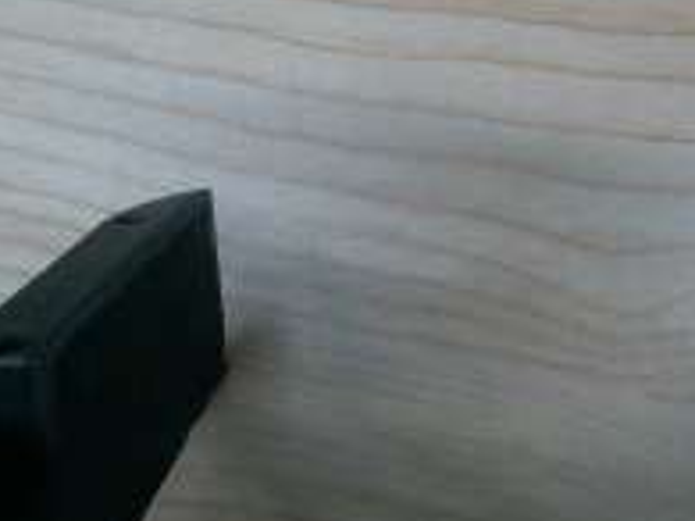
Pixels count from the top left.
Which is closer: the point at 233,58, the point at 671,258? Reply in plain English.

Comparing the point at 233,58 with the point at 671,258, the nearer to the camera is the point at 671,258.

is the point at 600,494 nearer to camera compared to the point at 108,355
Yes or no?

no

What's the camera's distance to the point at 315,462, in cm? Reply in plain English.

The point at 315,462 has a depth from the camera of 9.9 cm.

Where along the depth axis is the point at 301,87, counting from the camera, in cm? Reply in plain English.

The estimated depth of the point at 301,87 from the camera is 12.1 cm.

